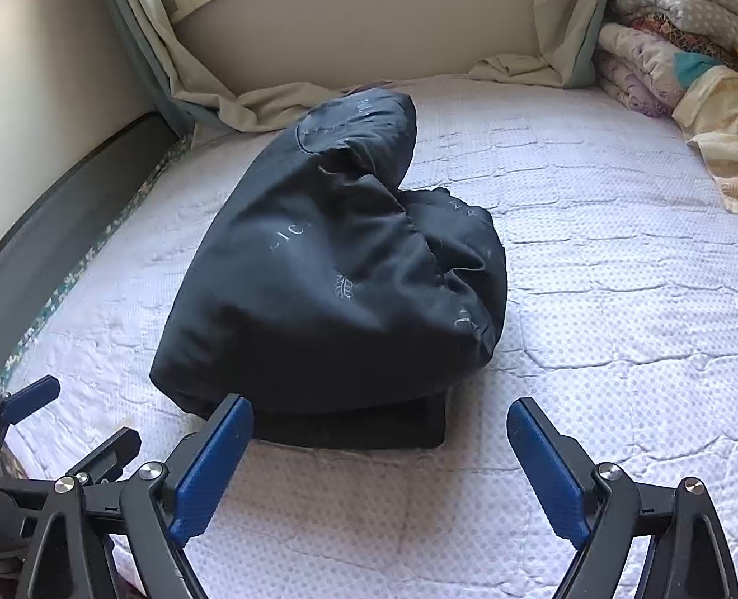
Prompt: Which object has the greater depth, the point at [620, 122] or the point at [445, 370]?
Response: The point at [620, 122].

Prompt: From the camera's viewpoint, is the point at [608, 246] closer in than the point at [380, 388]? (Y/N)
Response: N.

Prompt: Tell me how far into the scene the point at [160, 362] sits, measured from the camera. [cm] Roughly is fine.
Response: Approx. 24 cm.

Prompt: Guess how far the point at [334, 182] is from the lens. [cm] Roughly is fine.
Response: Approx. 25 cm.

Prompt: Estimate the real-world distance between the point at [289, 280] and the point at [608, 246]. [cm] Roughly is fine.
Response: Approx. 30 cm.

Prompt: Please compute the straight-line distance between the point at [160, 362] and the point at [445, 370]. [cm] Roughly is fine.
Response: Approx. 22 cm.

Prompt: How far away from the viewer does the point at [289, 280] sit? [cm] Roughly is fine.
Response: Approx. 22 cm.

